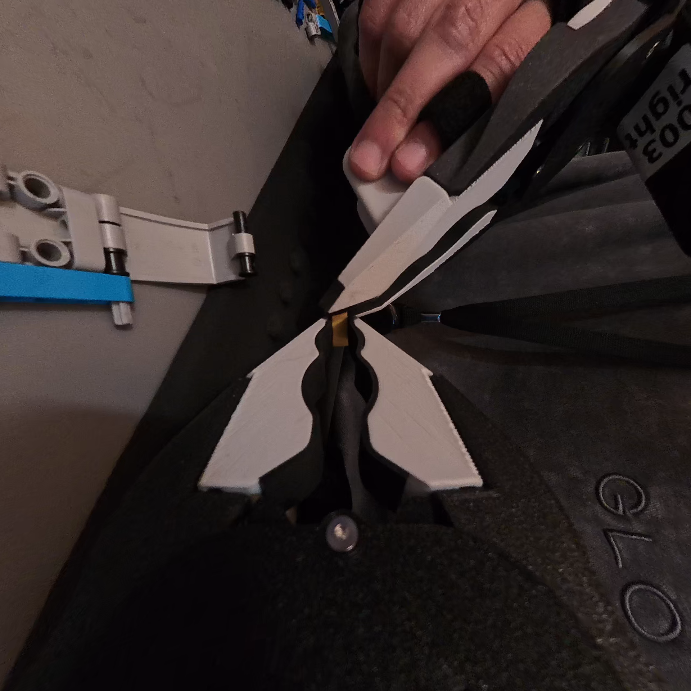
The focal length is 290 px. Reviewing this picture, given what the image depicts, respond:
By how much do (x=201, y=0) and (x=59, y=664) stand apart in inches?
9.19

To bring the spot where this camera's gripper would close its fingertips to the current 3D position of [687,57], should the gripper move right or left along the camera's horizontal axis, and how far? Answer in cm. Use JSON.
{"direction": "right", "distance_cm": 12.4}

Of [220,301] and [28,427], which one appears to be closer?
[28,427]

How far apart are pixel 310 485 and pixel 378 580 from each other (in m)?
0.031

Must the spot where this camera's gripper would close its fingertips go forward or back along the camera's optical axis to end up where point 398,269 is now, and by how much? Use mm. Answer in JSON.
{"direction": "back", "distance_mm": 34}

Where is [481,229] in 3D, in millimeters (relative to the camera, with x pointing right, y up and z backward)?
(73, 63, -157)

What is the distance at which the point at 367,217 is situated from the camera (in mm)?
154

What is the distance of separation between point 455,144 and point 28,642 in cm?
18.0

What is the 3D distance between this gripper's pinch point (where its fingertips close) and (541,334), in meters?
0.148

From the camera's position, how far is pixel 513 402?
0.210 meters

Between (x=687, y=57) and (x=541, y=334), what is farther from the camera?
(x=541, y=334)

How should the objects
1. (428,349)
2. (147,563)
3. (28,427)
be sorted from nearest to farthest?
1. (147,563)
2. (28,427)
3. (428,349)

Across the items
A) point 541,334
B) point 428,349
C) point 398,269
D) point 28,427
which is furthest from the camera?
point 428,349

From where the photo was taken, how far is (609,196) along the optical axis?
0.834 ft

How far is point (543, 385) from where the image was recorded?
0.211m

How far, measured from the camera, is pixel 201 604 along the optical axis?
1.70 inches

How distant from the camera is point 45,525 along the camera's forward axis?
0.242 feet

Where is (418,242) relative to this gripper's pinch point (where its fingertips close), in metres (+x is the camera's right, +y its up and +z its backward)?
(0.028, 0.025, 0.042)

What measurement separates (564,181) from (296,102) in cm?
25.3

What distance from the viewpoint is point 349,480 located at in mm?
195

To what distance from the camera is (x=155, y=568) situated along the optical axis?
1.98 inches

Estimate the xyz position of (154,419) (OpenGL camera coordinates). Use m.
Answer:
(-0.062, -0.024, -0.095)

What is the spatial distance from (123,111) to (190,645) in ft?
0.488

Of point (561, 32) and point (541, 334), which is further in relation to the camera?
point (541, 334)

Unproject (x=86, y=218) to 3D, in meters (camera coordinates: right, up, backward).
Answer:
(-0.074, 0.036, -0.083)

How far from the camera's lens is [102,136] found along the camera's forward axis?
94mm

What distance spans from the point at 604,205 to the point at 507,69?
0.228 m
